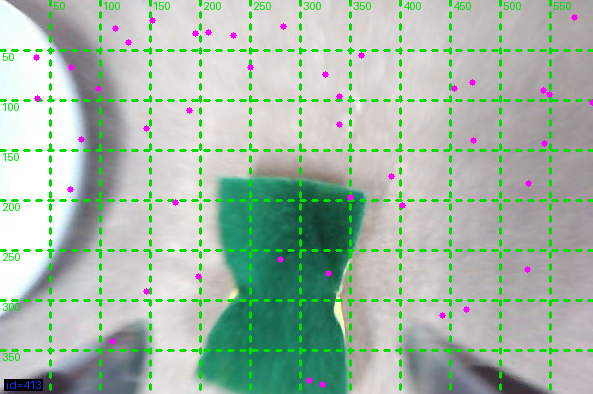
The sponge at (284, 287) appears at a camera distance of 20.1 centimetres.
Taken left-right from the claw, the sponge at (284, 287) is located 0.4 centimetres right.
